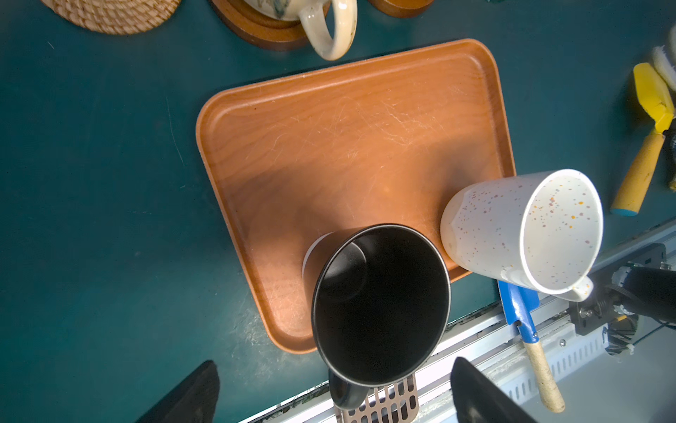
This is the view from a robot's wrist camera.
Is the gripper going to be short of the tray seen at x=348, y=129 even after moving 10 inches in the direction it points? Write 1 for yes and 0 for no.
0
Along the approach axis only, how far from the fingertips to the black mug in inches? Roughly is fine.
3 inches or so.
In the eye-in-hand camera, how far vertically is the tray from the gripper's approach line in inches? Roughly is fine.
You need 2 inches up.
For alignment with the tray, is a left correction of the hand required? Write 1 for yes and 0 for no.
0
Say whether the arm needs to shift left or right to align with the black mug.
Right, no doubt.
